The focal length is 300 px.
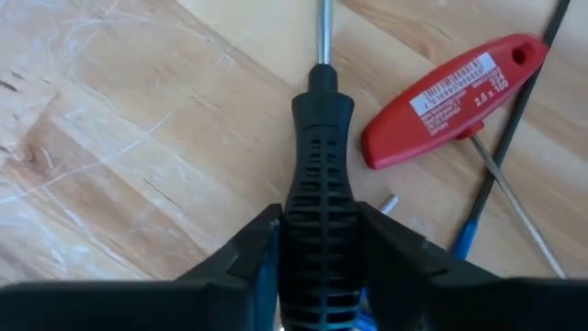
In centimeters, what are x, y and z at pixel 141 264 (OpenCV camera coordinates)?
(-5.9, 3.9, 11.6)

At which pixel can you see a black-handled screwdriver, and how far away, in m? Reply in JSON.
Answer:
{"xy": [320, 175], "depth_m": 0.097}

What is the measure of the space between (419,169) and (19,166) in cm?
15.9

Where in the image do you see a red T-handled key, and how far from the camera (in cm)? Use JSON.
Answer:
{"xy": [445, 101], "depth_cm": 10.6}

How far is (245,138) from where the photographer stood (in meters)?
0.119

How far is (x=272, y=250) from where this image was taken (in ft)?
0.238

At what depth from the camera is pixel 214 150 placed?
11.9 cm

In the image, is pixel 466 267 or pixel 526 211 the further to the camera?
pixel 526 211

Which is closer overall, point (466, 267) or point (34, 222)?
point (466, 267)

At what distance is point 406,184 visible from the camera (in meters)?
0.119

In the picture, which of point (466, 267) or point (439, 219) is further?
point (439, 219)

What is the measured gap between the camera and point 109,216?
117mm

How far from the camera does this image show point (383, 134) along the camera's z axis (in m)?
0.107

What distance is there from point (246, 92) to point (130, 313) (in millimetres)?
97

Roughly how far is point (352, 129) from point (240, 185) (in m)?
0.050

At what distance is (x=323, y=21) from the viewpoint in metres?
0.122

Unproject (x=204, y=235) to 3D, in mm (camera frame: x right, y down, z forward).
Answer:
(-35, 28, 117)

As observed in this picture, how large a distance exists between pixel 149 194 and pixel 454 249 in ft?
0.400

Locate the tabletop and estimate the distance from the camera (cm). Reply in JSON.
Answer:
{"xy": [109, 138], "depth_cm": 11.8}

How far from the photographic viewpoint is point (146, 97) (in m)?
0.119
